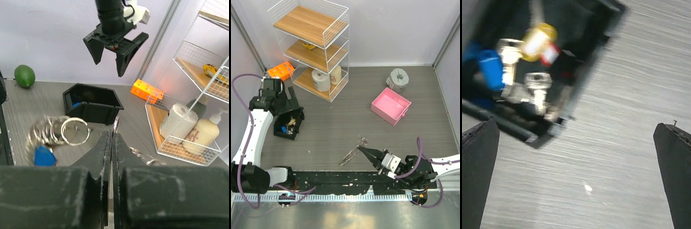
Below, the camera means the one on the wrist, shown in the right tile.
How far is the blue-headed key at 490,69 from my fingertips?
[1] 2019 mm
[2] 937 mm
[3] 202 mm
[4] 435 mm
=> [3] 202 mm
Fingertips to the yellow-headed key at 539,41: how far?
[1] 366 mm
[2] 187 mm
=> [2] 187 mm
